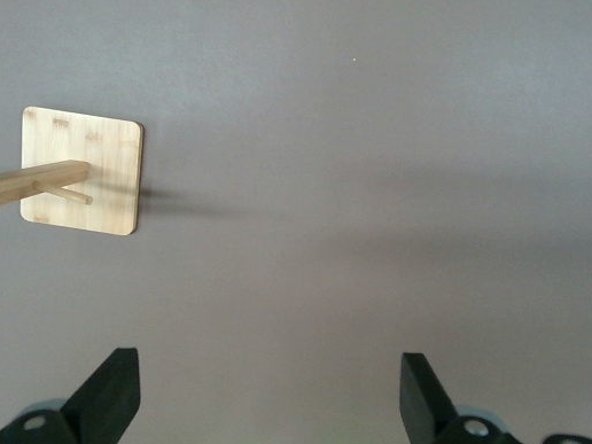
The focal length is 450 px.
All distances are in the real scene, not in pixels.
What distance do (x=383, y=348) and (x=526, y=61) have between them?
448 mm

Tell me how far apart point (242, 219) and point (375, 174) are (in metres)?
0.197

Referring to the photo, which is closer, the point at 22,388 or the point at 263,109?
the point at 263,109

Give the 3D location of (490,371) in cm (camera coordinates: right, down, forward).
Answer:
(29.6, 22.7, 67.8)

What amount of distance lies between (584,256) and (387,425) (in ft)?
1.275

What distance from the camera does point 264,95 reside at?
0.594 meters

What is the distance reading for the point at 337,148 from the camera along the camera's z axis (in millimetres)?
608

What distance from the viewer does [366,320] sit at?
0.663 metres

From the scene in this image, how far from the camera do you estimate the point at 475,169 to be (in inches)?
24.01

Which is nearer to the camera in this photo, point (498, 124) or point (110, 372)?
point (110, 372)

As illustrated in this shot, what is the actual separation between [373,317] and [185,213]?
0.313m

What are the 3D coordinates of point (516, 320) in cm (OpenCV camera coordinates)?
(32.8, 14.6, 65.9)

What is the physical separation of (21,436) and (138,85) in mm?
563

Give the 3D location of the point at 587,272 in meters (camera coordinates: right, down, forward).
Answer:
(0.423, 0.073, 0.640)

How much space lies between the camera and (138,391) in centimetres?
15.9

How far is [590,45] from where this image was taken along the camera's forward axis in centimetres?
57.1

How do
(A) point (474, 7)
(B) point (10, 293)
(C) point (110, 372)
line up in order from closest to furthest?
(C) point (110, 372), (A) point (474, 7), (B) point (10, 293)

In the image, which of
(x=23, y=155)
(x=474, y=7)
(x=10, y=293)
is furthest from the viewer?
(x=10, y=293)

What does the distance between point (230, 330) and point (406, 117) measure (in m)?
0.400

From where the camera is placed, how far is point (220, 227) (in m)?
0.636

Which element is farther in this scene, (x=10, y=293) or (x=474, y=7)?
(x=10, y=293)

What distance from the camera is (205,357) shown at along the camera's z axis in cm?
68.2

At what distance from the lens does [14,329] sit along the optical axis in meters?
0.679
